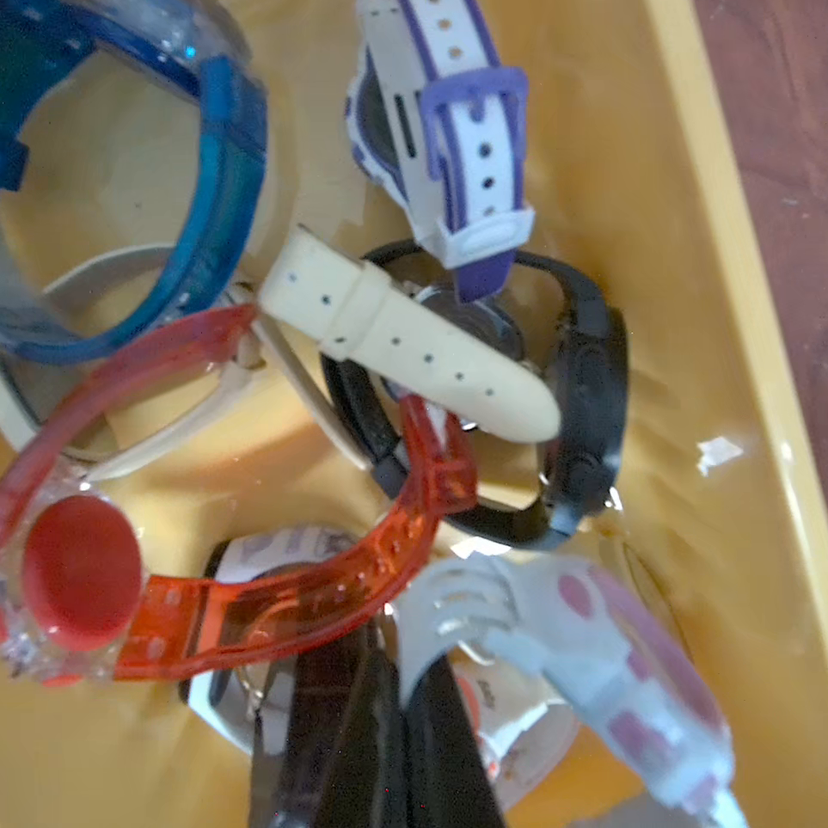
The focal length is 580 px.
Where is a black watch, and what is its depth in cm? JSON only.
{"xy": [587, 384], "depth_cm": 11.5}
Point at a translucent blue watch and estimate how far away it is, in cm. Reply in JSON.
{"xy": [130, 143], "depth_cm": 14.2}
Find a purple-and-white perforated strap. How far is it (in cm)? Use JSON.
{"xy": [452, 99], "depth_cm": 9.8}
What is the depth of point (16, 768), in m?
0.12
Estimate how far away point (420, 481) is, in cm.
11.2
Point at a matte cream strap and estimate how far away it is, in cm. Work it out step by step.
Position in the image: (415, 340)
Endpoints: (272, 267), (560, 424)
Apparent size = sqrt((560 - 272)^2 + (424 - 267)^2) = 328 px
True size ≈ 6.2 cm
Distance from the camera = focal length * true size / apparent size = 580 * 6.2 / 328 = 11.0 cm
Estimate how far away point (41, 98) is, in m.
0.13
